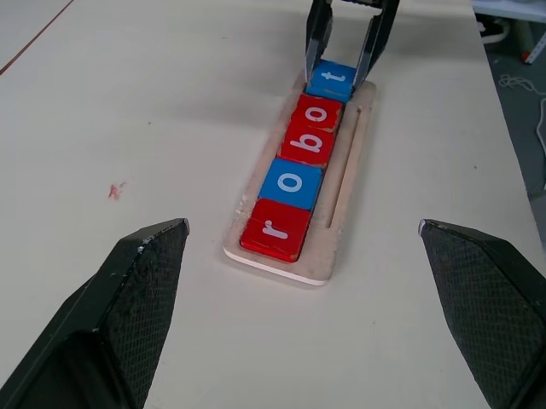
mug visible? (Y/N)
N
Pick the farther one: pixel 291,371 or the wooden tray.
The farther one is the wooden tray.
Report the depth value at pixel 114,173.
Roughly 20.1 cm from the viewpoint.
